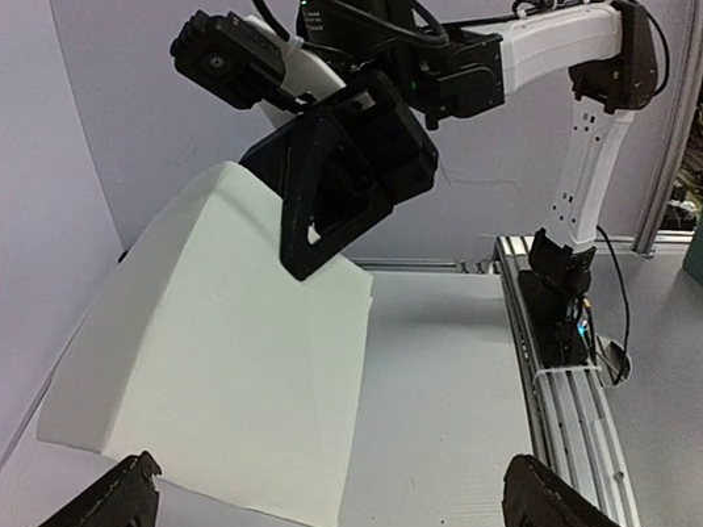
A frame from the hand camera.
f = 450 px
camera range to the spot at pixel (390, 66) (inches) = 11.0
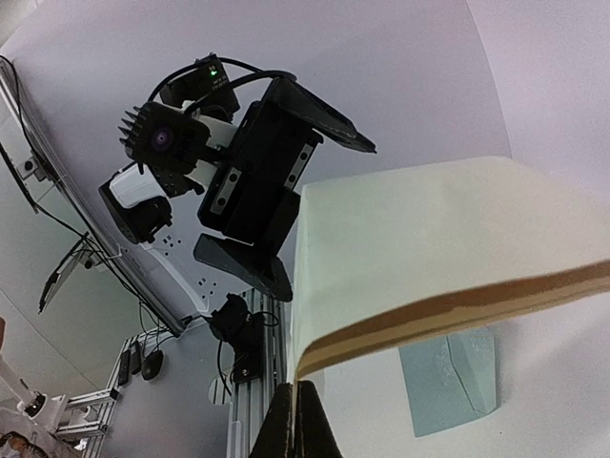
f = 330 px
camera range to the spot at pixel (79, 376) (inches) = 60.7
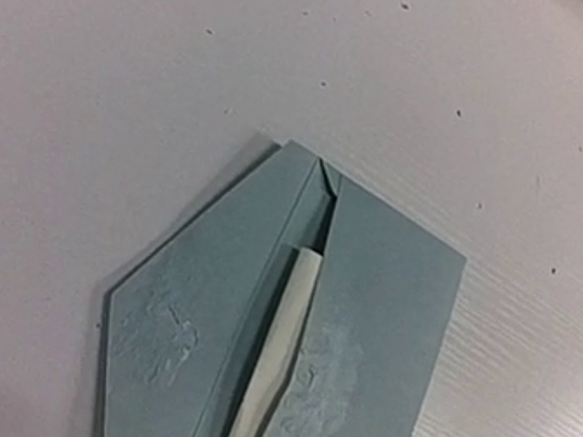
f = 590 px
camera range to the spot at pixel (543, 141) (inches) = 15.6
